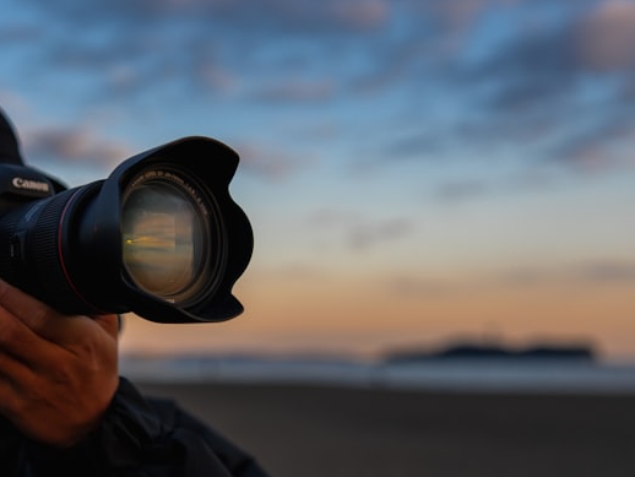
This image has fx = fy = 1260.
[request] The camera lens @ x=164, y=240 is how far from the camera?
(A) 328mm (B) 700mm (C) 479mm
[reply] (B)
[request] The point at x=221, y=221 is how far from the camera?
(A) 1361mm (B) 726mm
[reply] (B)
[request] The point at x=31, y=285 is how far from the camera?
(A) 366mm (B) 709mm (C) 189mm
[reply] (B)
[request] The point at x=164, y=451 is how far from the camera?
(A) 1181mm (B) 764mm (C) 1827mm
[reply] (B)
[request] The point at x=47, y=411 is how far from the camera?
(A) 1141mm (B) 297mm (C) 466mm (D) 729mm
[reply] (D)
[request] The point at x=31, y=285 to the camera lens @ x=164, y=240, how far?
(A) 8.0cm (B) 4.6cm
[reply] (A)
